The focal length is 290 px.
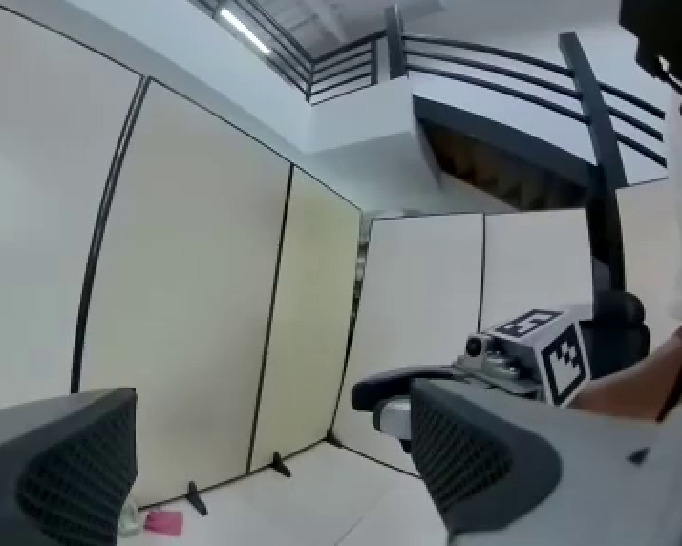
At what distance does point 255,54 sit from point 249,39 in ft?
1.767

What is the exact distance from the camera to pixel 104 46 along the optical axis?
102.4 cm

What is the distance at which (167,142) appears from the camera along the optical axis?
91.9cm

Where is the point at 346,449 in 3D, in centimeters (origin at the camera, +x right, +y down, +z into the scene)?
(8.2, 130.0, 200.4)

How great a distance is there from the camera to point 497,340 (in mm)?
255

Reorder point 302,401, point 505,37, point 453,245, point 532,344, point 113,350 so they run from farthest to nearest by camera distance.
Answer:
point 505,37 > point 453,245 > point 302,401 > point 113,350 > point 532,344

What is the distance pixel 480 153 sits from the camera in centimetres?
283.6

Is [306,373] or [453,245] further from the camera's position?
[453,245]

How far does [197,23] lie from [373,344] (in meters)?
2.802

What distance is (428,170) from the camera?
2914 mm

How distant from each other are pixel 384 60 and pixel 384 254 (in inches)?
86.67

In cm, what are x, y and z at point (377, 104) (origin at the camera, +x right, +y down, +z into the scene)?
(39.0, -156.5, 248.8)

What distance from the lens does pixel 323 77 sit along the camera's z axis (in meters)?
2.866

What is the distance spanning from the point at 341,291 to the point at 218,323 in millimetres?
1072

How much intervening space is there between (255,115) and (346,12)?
345.5 centimetres

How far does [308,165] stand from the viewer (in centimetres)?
290.1

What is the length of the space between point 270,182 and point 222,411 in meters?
1.186

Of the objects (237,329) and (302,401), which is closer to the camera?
(237,329)

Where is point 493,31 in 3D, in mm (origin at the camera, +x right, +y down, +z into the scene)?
(2294, -3218, 3130)

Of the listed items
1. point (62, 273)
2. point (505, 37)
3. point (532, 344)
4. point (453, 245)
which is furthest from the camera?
point (505, 37)

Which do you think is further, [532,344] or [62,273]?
[62,273]

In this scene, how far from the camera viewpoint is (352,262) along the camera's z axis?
2.270 m

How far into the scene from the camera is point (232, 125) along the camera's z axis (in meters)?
1.188
